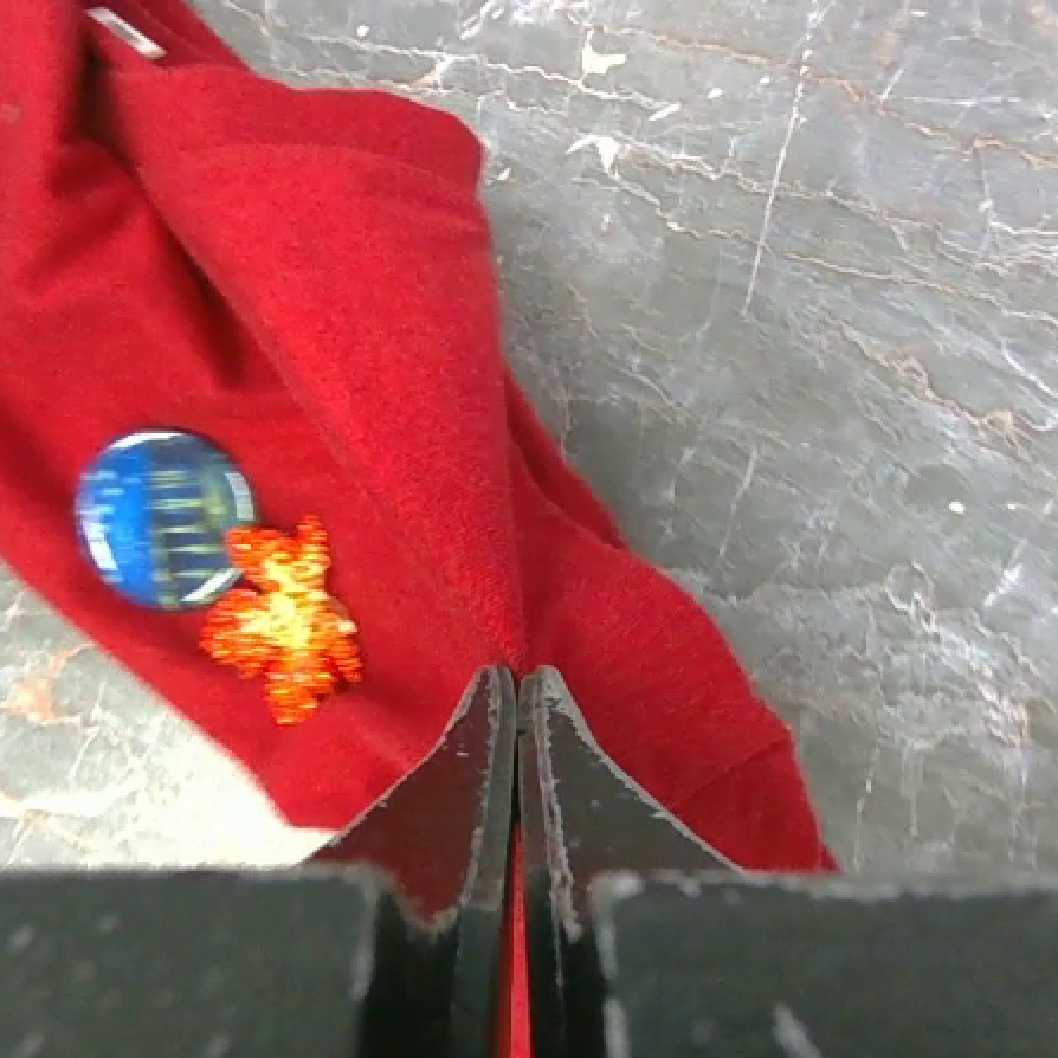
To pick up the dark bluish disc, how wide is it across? 0.035 m wide.
